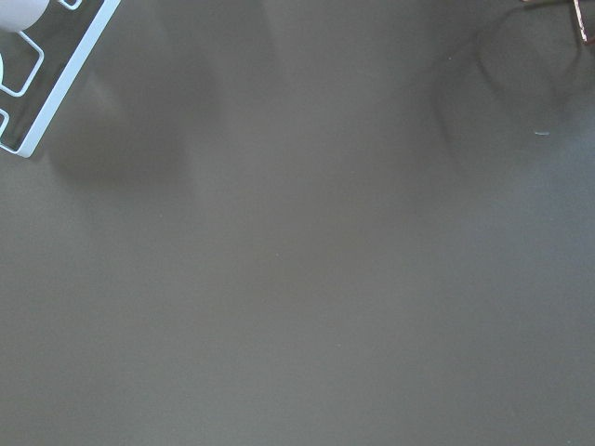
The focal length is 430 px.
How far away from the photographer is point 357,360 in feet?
1.05

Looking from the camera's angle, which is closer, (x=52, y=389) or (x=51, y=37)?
(x=52, y=389)

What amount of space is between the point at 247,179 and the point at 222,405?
0.17m

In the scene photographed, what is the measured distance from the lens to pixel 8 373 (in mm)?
342

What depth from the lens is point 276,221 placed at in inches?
13.22

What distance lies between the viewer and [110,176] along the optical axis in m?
0.35

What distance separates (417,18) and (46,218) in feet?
1.12

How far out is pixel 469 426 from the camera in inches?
12.11

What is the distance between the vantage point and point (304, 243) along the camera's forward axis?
332 mm

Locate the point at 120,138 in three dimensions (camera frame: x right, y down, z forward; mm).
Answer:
(-146, -71, 355)

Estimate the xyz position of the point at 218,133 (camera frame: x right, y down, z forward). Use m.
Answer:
(-0.064, -0.074, 0.347)

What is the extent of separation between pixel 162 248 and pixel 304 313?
0.404 feet

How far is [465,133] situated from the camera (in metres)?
0.33

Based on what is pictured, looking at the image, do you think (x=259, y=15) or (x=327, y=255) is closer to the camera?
(x=327, y=255)

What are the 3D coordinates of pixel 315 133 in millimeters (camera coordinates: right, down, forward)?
(14, -73, 340)

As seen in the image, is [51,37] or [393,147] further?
[51,37]

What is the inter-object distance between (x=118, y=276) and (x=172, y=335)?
64 mm

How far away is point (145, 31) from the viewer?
0.36 meters

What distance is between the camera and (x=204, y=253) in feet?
1.11

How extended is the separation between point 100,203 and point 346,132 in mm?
205

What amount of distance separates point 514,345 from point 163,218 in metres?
0.28
